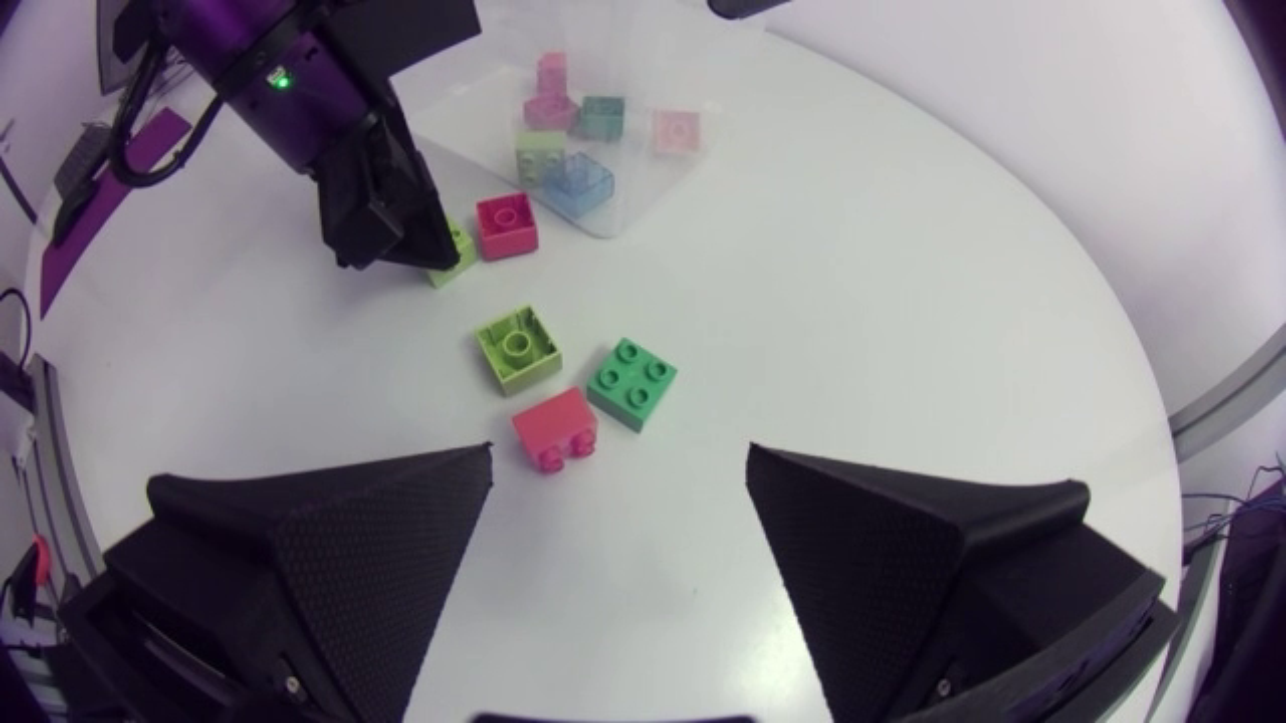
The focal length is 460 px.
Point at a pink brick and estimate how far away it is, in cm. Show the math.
Position in the image: (555, 428)
Opposite edges: (524, 449), (593, 416)
Apparent size = √((593 − 524)² + (449 − 416)²) = 76 px
Actual size ≈ 3.2 cm
Distance = focal length × actual size / apparent size = 460 × 3.2 / 76 = 19.4 cm
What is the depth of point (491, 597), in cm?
17.3
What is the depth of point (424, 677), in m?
0.149
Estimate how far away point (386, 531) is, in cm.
6.1
